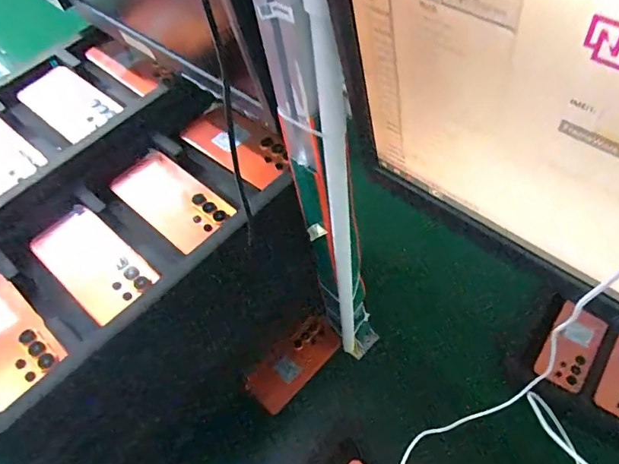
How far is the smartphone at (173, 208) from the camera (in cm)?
54.4
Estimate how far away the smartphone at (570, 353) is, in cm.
75.0
